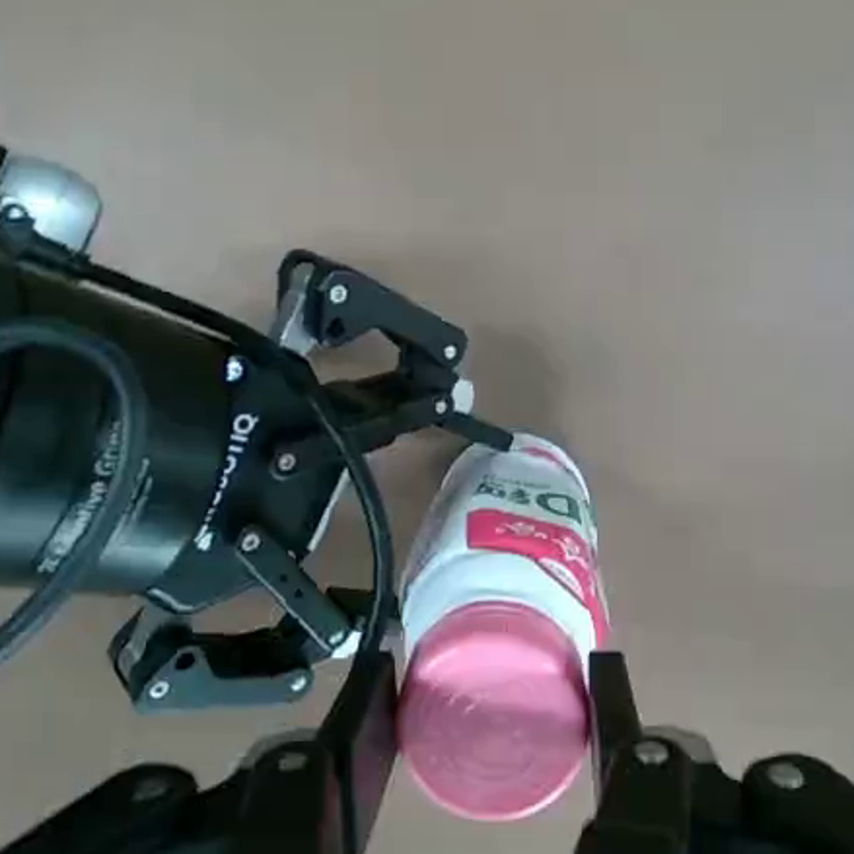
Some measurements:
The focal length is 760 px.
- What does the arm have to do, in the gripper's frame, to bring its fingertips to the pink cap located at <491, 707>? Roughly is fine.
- 1 mm left, 2 mm down and 6 mm back, gripper frame.
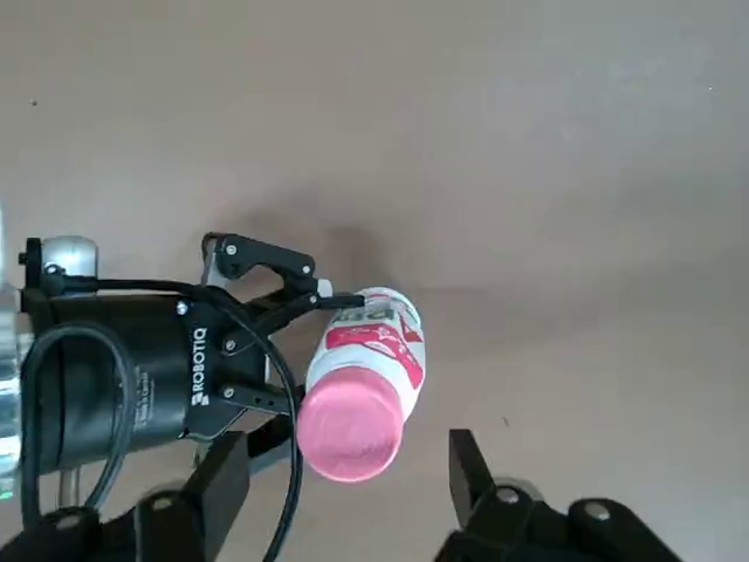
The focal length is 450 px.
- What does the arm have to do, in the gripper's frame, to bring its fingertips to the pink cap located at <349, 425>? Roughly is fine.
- 1 mm left, 0 mm up and 12 mm forward, gripper frame.
